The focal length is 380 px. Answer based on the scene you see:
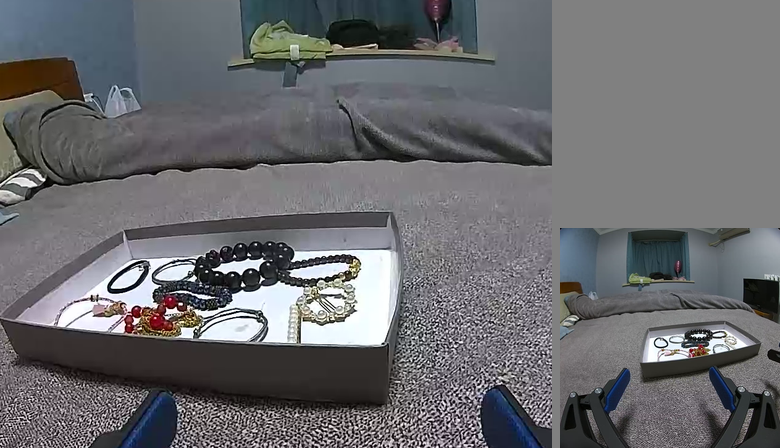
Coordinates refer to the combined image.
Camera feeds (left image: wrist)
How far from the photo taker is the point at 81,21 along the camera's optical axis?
1.773m

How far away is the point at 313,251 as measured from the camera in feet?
1.133

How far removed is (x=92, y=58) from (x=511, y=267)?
7.607 ft

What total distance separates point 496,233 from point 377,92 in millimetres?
976

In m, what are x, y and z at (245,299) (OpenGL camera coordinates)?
(-0.024, -0.056, -0.283)

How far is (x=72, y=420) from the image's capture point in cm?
17.7

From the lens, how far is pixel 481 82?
1.983 m

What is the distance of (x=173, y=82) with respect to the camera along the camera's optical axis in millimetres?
2395

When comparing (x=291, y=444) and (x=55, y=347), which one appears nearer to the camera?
(x=291, y=444)

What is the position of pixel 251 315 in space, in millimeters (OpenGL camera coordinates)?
(-18, -63, -259)

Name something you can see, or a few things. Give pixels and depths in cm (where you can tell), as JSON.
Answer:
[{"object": "shallow grey tray", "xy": [219, 368], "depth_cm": 17.9}, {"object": "black hair tie", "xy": [128, 277]}, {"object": "large black bead bracelet", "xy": [247, 260]}]

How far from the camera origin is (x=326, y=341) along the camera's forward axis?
0.712 ft

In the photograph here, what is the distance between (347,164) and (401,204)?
0.264 meters

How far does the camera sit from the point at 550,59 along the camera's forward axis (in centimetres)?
177.5

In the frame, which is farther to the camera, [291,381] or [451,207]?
[451,207]

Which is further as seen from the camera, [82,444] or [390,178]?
[390,178]

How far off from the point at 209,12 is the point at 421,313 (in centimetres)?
250.1

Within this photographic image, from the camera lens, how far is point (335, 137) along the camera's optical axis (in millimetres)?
751
